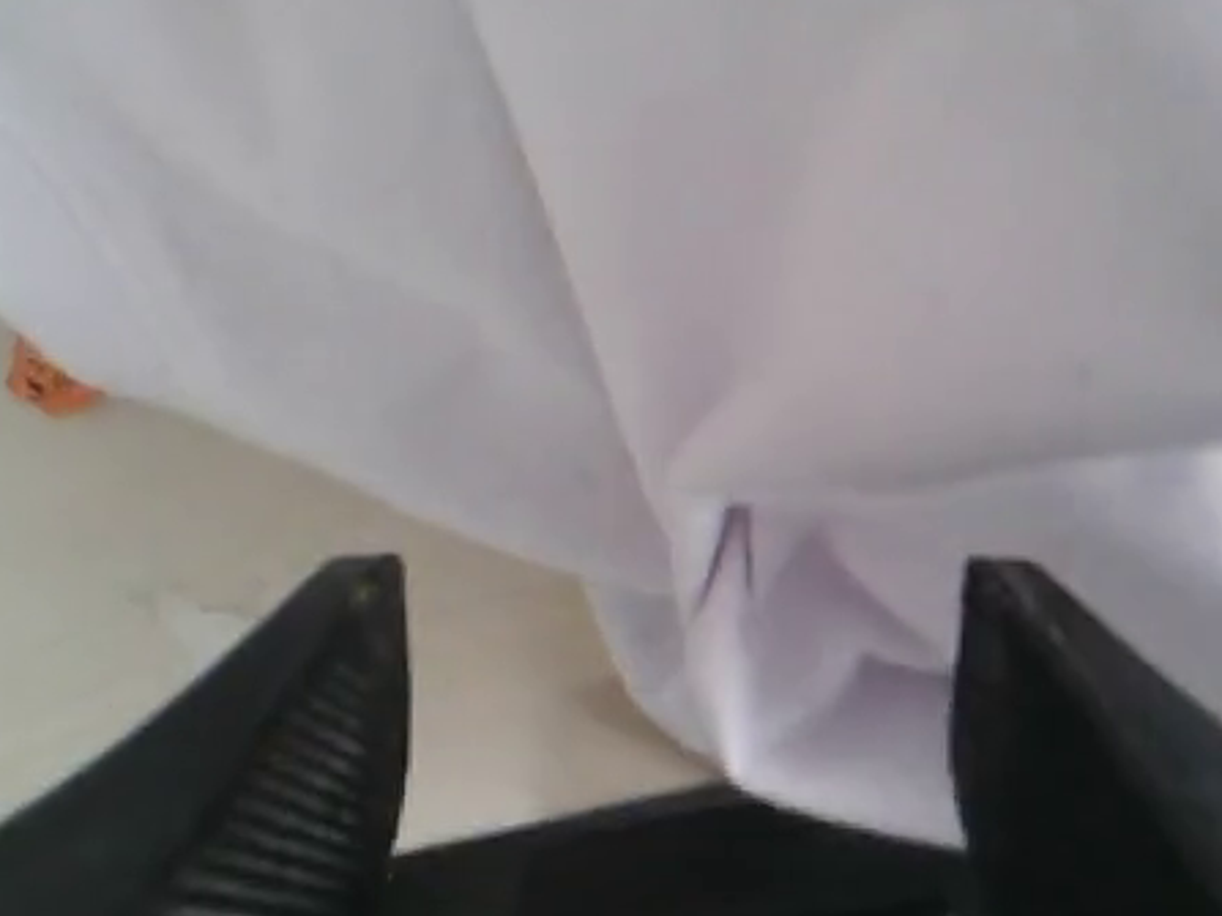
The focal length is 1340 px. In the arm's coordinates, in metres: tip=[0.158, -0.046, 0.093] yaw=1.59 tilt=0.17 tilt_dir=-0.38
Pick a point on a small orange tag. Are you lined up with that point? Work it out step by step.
Small orange tag: at (50, 381)
Going straight down, the gripper lands at: (730, 168)
Gap right in the picture ≈ -0.122 m
Gap up in the picture ≈ -0.048 m
Picture right, in the arm's axes = (cos(yaw), sin(yaw)) = (cos(1.59), sin(1.59)) = (-0.019, 1.000)
Picture up, in the arm's axes = (-sin(yaw), cos(yaw)) = (-1.000, -0.019)
Move = gap right × picture right + gap up × picture up = -0.122 × (-0.019, 1.000) + (-0.048) × (-1.000, -0.019) = (0.050, -0.121) m
Target = tip + move = (0.158, -0.046) + (0.050, -0.121) = (0.208, -0.167) m
Length of the move = √(0.050² + (-0.121)²) = 0.131 m
Lined up (within 0.02 m)? 0.131 ≥ 0.02, so no
